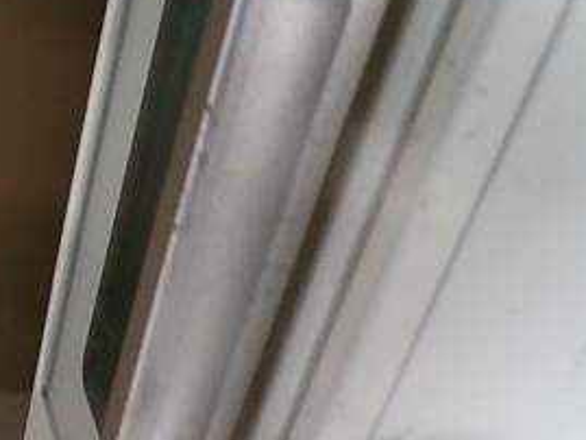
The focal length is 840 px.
How far is the silver handle at (260, 164) to pixel (31, 147) (inches)?
Just about 8.1 inches.
I want to know how far the silver handle at (260, 164) is from the camera. (Unit: inches)
Its depth is about 5.3 inches.
Checking: how far is pixel (406, 75) from my camera right now (inches)?
Depth: 5.1 inches.
Could you estimate how far pixel (255, 314) is from the camera (inches)?
5.8 inches, roughly.
